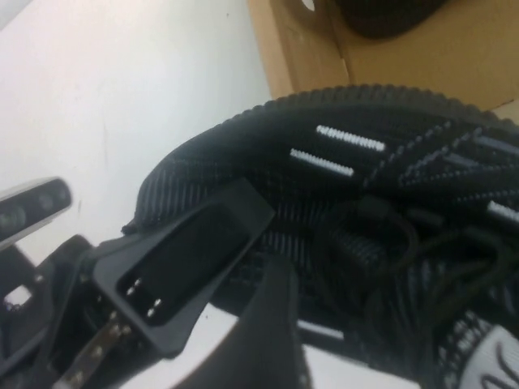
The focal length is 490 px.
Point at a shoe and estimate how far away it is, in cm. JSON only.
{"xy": [390, 182], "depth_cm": 15.3}
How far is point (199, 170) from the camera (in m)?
0.19
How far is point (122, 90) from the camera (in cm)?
63.7
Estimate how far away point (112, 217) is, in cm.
64.5
